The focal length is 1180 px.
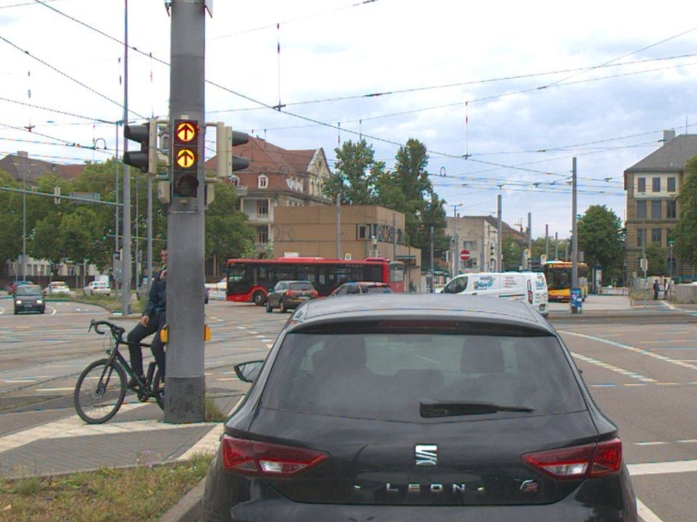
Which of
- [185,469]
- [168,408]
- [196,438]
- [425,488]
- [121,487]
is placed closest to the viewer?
[425,488]

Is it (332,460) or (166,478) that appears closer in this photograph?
(332,460)

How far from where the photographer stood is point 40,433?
40.7ft

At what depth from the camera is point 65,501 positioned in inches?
307

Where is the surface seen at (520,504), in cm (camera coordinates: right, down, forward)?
(61, 83, 416)

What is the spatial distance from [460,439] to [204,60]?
31.4 feet

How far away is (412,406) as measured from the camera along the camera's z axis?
4221mm

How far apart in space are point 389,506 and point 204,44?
382 inches

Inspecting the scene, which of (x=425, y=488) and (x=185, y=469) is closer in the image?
(x=425, y=488)

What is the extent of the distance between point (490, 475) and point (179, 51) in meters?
9.67

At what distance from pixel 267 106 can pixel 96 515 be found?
21.0 m

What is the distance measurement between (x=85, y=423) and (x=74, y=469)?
3482mm

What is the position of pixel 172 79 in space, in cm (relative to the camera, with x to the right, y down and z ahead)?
(-190, -188, 1297)

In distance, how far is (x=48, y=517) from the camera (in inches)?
289

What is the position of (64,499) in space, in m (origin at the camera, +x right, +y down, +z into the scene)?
(-1.86, 1.49, 7.84)

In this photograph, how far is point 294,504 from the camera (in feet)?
13.6

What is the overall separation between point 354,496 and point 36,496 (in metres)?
4.53

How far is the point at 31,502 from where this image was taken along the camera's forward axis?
7878mm

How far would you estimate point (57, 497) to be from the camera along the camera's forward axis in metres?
7.97

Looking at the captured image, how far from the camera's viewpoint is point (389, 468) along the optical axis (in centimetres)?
413

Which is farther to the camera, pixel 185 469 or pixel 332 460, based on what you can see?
pixel 185 469

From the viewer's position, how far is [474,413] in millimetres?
4311

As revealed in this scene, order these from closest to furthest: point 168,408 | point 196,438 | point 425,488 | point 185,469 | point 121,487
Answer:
point 425,488 → point 121,487 → point 185,469 → point 196,438 → point 168,408
